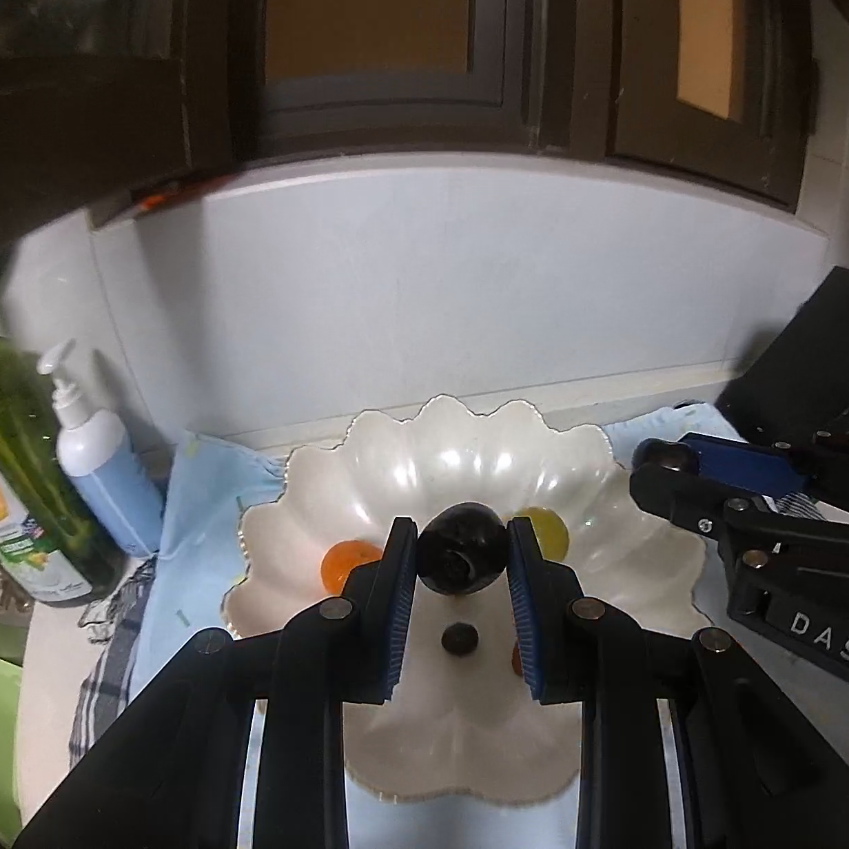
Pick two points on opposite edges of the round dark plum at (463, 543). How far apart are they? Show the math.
Real size ≈ 2.6 cm
Edge pixels: (463, 503), (463, 595)
Size in the image = 595 - 503 = 92 px
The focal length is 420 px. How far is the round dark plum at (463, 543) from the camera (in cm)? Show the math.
Distance = focal length * real size / size in the image = 420 * 2.6 / 92 = 11.9 cm
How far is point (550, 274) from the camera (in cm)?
30.6
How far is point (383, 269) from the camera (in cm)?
26.8
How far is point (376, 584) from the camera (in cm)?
8.6
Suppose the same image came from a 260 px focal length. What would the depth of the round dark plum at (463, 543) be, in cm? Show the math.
Distance = focal length * real size / size in the image = 260 * 2.6 / 92 = 7.3 cm
